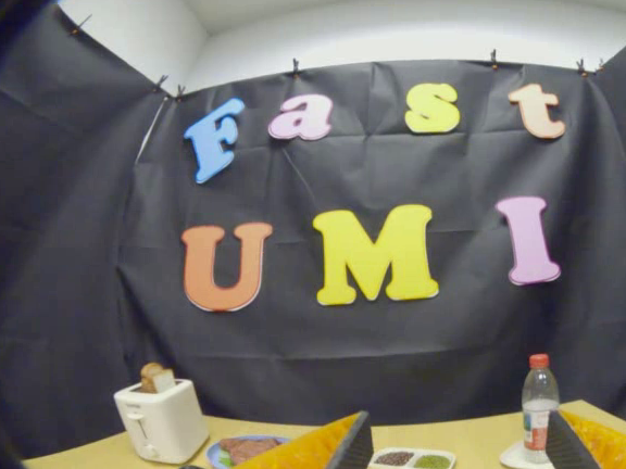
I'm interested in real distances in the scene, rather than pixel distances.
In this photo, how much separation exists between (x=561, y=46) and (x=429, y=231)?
1.059 meters

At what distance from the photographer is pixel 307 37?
128.9 cm

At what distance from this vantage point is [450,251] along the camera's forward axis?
0.955 metres

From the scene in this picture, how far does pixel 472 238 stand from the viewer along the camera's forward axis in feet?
3.110

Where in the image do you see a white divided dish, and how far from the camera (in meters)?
[410,468], 0.455 meters

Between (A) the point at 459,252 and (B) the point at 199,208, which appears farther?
(B) the point at 199,208

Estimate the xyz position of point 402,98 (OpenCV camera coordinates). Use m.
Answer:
(0.257, -0.530, 1.079)

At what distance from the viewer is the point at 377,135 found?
1075 mm

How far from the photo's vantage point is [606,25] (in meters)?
0.907

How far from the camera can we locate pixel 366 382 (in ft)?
2.944

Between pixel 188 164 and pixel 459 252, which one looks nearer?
pixel 459 252

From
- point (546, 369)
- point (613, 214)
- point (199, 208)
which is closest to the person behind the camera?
point (546, 369)

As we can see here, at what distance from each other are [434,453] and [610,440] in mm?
585

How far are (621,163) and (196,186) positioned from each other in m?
1.460

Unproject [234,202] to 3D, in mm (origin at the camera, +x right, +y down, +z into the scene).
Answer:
(-277, -123, 1170)

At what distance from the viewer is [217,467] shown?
0.496 m

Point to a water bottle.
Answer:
(539, 408)

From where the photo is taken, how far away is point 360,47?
1188 mm

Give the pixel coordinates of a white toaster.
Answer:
[161, 421]

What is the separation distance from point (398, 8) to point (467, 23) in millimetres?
330
